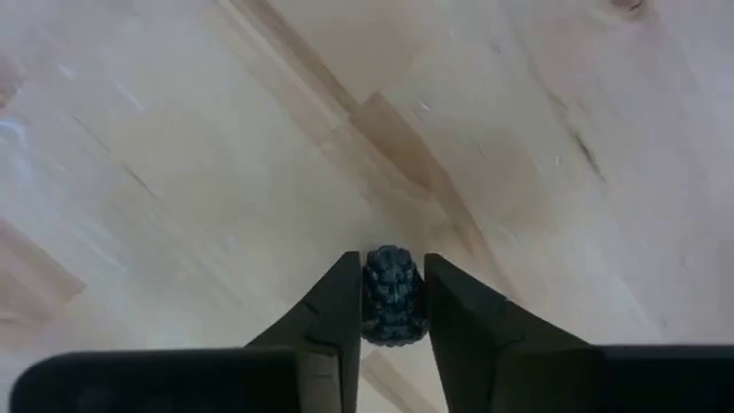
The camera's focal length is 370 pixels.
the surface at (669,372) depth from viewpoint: 3.6 cm
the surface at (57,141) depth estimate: 10.6 cm
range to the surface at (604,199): 11.0 cm
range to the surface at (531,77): 9.9 cm
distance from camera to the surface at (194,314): 12.4 cm
